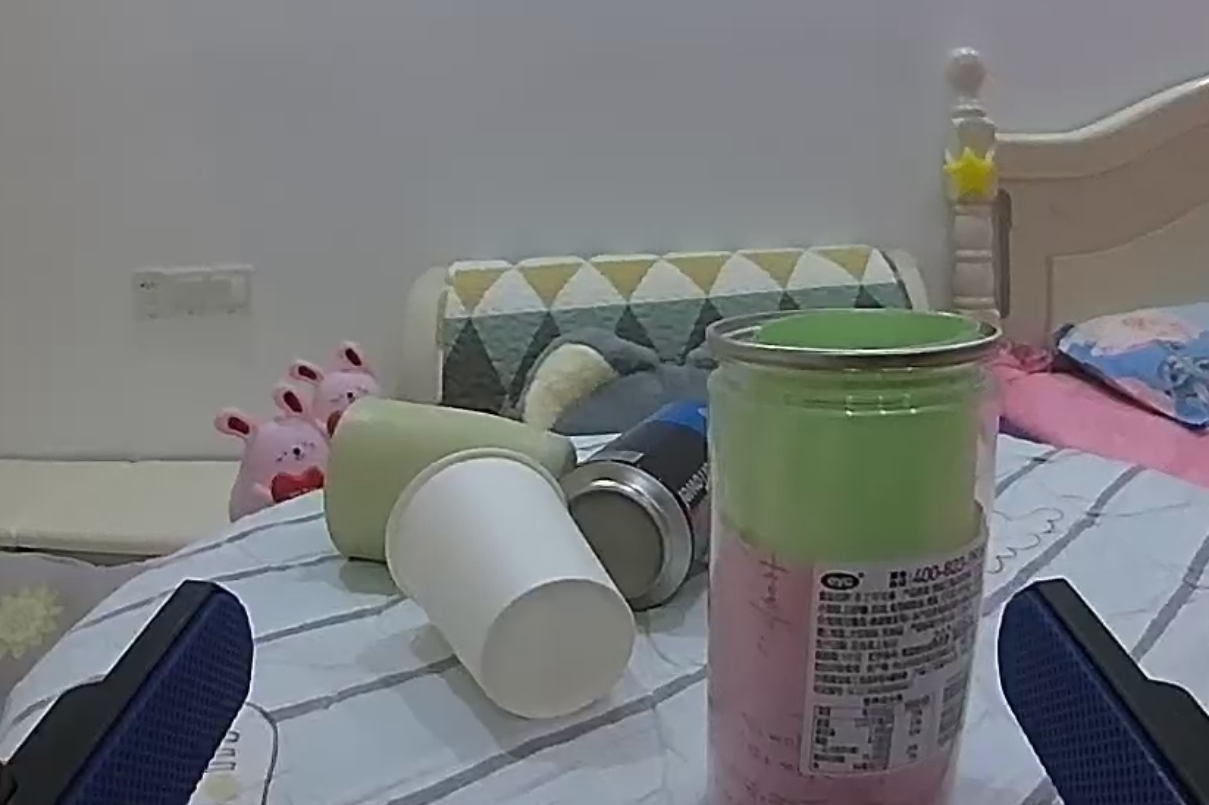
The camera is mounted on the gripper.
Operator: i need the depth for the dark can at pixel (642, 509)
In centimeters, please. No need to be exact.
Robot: around 35 cm
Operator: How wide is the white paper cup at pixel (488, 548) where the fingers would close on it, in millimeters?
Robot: around 57 mm
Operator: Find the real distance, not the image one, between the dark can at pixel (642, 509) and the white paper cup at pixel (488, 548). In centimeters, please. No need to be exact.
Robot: around 8 cm
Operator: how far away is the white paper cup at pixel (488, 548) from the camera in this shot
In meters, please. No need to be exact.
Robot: around 0.28 m
